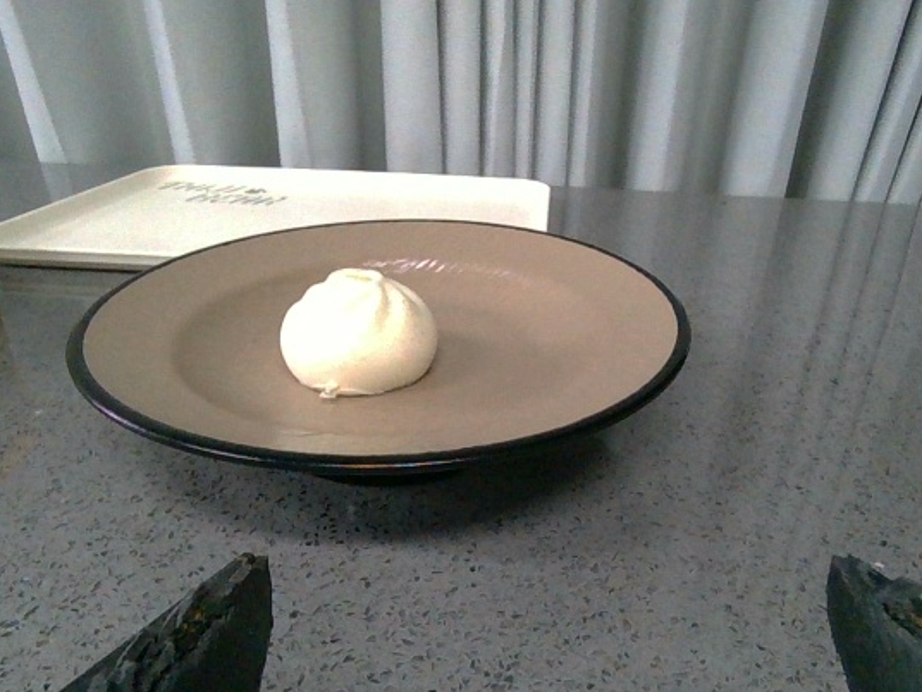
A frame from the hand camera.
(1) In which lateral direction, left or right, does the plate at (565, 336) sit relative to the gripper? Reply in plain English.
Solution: That's right.
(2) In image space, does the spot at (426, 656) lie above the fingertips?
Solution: No.
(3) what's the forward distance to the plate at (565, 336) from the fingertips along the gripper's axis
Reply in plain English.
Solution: Something like 18.4 cm.
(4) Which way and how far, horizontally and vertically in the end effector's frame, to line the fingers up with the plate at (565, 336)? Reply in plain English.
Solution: Go 2.6 cm right and 4.0 cm down.
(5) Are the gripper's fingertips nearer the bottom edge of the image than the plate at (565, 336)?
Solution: Yes.
